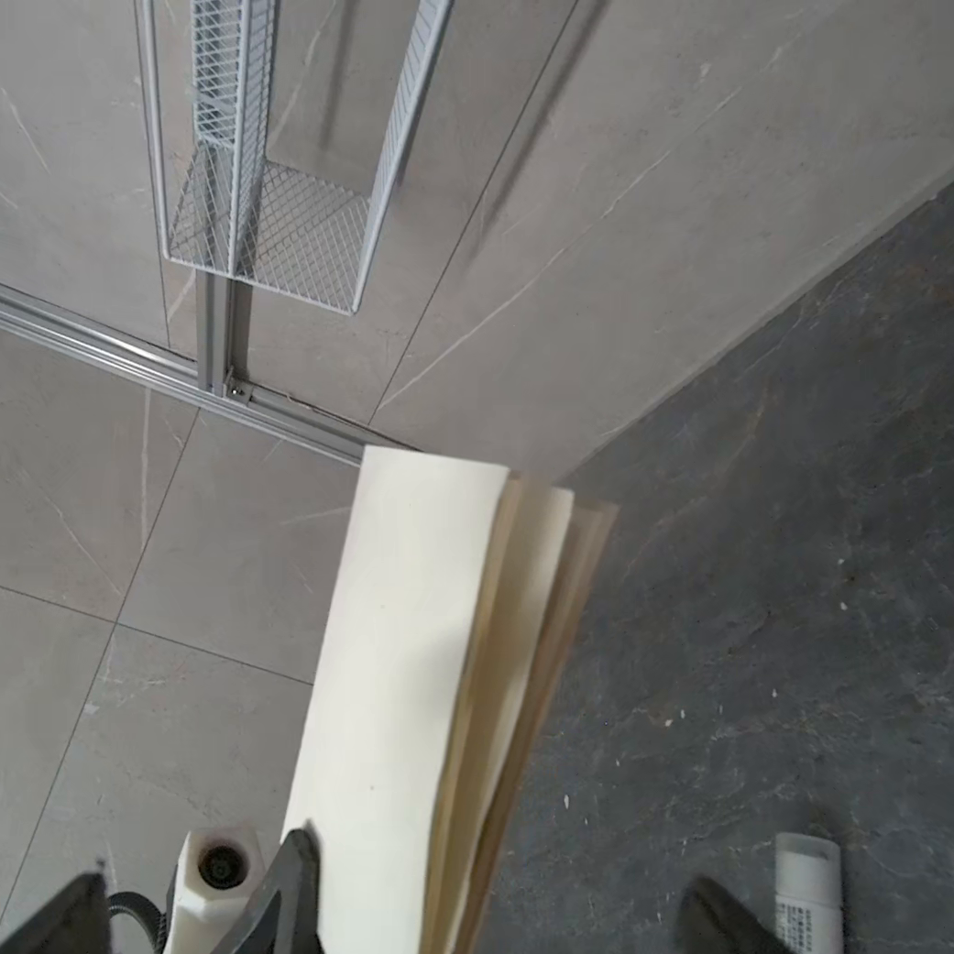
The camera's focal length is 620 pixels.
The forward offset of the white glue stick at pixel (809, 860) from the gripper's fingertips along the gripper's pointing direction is 12.6 cm.
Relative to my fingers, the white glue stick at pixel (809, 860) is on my right.
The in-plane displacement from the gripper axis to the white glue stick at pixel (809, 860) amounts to 19.1 cm to the right and 15.6 cm down.
